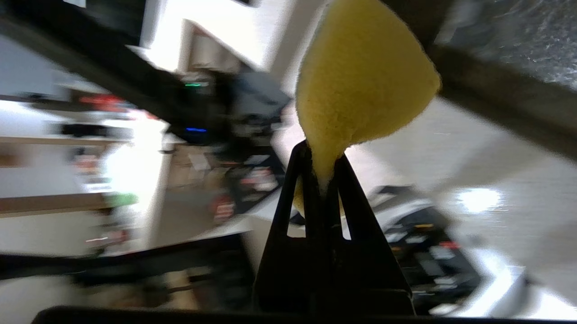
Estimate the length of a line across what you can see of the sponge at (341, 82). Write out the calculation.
Actual size ≈ 4.4 cm
Opposite edges: (310, 44), (385, 136)
Size in the image = √((385 - 310)² + (136 - 44)²) = 119 px
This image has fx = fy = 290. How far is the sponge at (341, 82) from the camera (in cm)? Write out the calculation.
Distance = focal length × actual size / size in the image = 290 × 4.4 / 119 = 10.7 cm
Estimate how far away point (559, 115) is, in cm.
38.5
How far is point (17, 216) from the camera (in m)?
2.697
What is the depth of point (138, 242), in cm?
144.1
